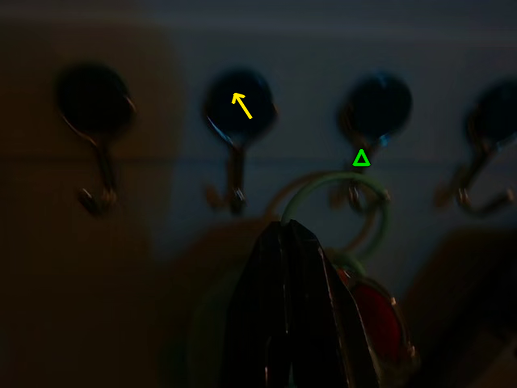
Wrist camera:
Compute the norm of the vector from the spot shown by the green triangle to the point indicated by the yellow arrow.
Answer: Close to 1.9 in.
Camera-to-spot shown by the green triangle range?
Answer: Somewhere near 4.5 in.
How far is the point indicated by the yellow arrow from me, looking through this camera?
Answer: About 3.8 in.
